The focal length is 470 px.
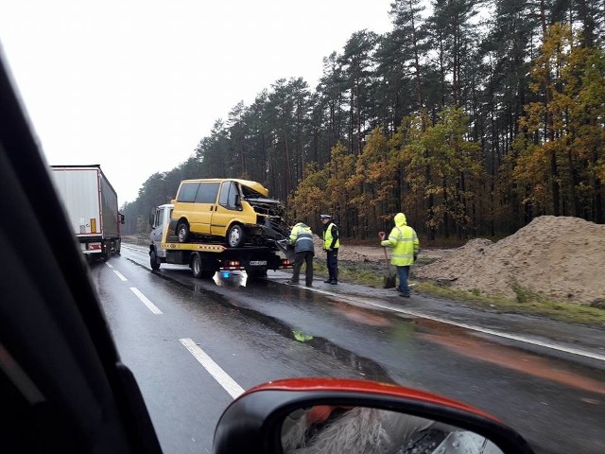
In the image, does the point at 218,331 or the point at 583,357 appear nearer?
the point at 583,357

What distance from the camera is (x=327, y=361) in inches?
221

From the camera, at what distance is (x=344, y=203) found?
50.8 meters

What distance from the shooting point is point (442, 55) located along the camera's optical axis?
131 ft

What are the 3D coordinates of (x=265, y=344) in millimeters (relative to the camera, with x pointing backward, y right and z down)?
(-6383, -512, 1613)

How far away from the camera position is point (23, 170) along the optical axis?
118 cm

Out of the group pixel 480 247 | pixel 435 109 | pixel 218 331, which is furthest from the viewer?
pixel 435 109

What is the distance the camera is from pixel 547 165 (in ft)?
109

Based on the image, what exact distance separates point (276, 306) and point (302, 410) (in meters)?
7.98

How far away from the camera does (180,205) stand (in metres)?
16.0

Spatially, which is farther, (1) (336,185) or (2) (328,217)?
(1) (336,185)

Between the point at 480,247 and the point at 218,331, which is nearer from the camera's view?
the point at 218,331

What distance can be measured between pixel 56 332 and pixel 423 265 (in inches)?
818

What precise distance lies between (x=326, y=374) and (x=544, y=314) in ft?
19.0

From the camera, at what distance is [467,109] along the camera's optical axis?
46.4 m

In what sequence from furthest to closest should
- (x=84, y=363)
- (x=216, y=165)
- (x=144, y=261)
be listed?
(x=216, y=165), (x=144, y=261), (x=84, y=363)

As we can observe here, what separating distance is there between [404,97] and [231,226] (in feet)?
109

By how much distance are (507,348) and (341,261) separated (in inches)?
690

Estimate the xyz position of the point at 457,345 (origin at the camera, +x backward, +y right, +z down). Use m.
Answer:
(-6.42, 2.13, 1.64)

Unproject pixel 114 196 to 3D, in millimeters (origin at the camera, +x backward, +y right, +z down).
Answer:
(-27062, -10901, -1785)

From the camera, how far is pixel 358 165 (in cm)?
4472

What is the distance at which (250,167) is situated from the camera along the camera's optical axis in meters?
72.4

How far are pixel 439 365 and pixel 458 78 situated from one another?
39465mm
